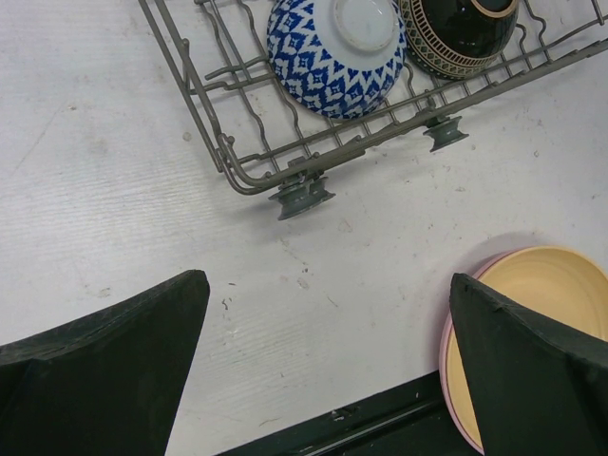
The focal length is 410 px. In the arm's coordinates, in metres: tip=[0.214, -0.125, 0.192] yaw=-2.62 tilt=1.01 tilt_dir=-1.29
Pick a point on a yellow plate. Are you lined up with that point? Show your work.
Yellow plate: pixel (543, 275)
Spot straight below the gripper: (252, 271)
Error right in the image ≈ 0.273 m
Error up in the image ≈ -0.002 m
Image right, in the arm's axes = (cos(yaw), sin(yaw)) = (cos(-2.62), sin(-2.62)) = (-0.867, -0.498)
Image up, in the arm's axes = (-sin(yaw), cos(yaw)) = (0.498, -0.867)
Move = error right * image right + error up * image up = 0.273 * (-0.867, -0.498) + (-0.002) * (0.498, -0.867) = (-0.238, -0.134) m
Target = tip + move = (0.214, -0.125) + (-0.238, -0.134) = (-0.024, -0.259) m
Length of the move = sqrt((-0.238)^2 + (-0.134)^2) = 0.273 m
Lined up (within 0.02 m)? 0.273 >= 0.02, so no
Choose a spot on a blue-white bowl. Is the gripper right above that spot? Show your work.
Blue-white bowl: pixel (336, 38)
Spot straight below the gripper: (252, 271)
Error right in the image ≈ 0.045 m
Error up in the image ≈ 0.166 m
Image right, in the arm's axes = (cos(yaw), sin(yaw)) = (cos(-2.62), sin(-2.62)) = (-0.867, -0.498)
Image up, in the arm's axes = (-sin(yaw), cos(yaw)) = (0.498, -0.867)
Move = error right * image right + error up * image up = 0.045 * (-0.867, -0.498) + 0.166 * (0.498, -0.867) = (0.044, -0.166) m
Target = tip + move = (0.214, -0.125) + (0.044, -0.166) = (0.258, -0.291) m
Length of the move = sqrt(0.044^2 + (-0.166)^2) = 0.172 m
Lined up (within 0.02 m)? 0.172 >= 0.02, so no
